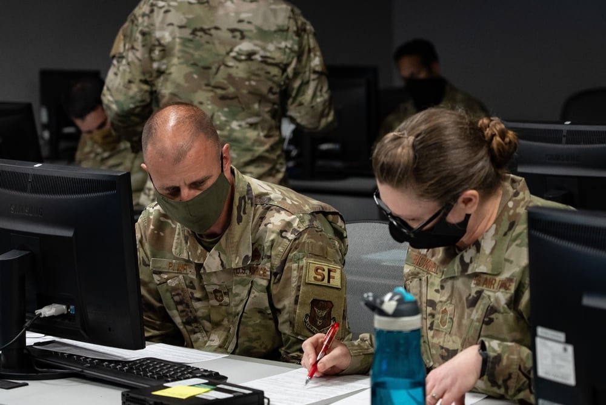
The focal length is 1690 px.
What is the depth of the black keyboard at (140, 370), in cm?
319.9
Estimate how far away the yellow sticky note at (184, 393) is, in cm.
300.2
